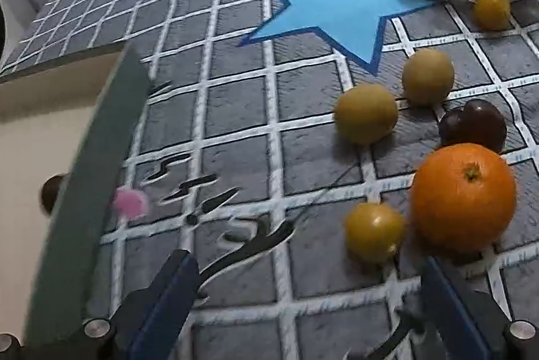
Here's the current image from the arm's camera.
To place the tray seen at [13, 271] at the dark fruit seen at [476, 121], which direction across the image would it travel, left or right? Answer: right
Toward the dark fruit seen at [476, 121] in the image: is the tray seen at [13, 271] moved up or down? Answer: up
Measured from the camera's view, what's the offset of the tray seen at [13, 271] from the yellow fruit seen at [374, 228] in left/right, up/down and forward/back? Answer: left by 18.4 centimetres, down by 3.8 centimetres, forward by 2.5 centimetres
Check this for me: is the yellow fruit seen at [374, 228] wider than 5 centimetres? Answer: no
